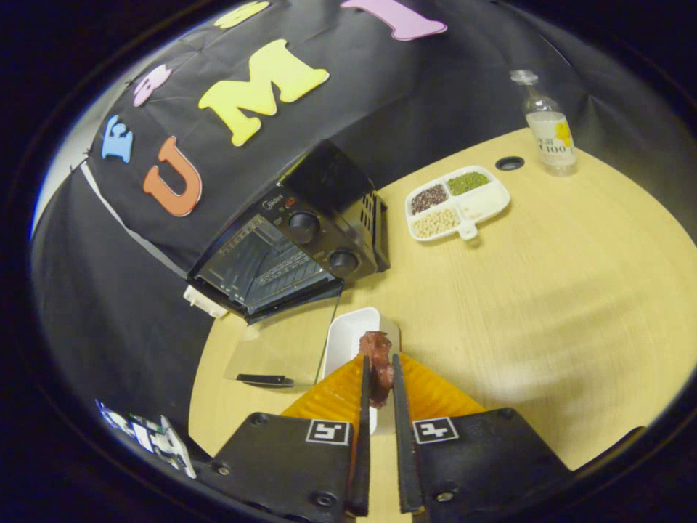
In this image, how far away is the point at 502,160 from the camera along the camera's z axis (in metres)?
0.319

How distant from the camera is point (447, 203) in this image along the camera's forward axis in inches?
12.55

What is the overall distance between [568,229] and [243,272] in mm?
578

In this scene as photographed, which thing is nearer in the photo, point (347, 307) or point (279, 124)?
point (347, 307)

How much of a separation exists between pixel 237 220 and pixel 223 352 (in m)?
0.456

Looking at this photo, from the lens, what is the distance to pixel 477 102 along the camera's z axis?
0.380 metres

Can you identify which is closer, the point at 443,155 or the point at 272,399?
the point at 272,399

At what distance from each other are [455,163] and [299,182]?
357 millimetres

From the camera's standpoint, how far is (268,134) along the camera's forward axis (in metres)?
0.520

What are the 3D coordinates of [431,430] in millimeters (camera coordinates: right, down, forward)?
(26, 69, 57)

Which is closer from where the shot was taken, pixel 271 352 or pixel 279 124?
pixel 271 352

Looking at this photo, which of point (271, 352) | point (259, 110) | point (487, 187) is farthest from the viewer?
point (259, 110)

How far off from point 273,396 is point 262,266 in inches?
13.30

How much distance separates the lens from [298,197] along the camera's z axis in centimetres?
23.2

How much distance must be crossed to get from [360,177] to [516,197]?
0.905ft

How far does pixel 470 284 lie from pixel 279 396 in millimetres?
325

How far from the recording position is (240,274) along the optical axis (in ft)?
1.560

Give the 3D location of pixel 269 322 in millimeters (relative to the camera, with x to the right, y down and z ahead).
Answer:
(-162, 139, 439)

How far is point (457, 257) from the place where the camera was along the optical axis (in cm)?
26.4

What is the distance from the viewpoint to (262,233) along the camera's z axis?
56.9 cm

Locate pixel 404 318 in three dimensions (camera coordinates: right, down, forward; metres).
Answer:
(0.063, 0.075, 0.254)

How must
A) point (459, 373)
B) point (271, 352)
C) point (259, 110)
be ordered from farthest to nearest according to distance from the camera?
point (259, 110) > point (271, 352) > point (459, 373)

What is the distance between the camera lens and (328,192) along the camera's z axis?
11.17 inches
